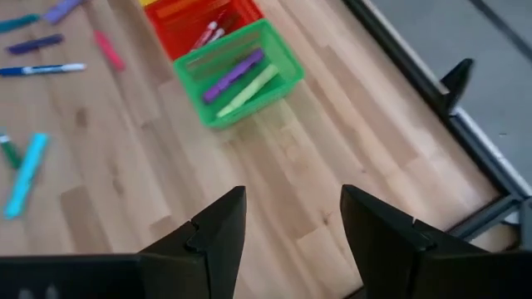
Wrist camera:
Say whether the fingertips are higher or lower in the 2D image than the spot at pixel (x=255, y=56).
Lower.
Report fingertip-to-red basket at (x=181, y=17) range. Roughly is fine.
433 millimetres.
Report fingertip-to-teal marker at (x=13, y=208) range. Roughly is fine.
441 millimetres.
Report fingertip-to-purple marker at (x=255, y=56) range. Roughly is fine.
348 millimetres.
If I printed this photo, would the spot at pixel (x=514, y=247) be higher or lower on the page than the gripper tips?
Lower.
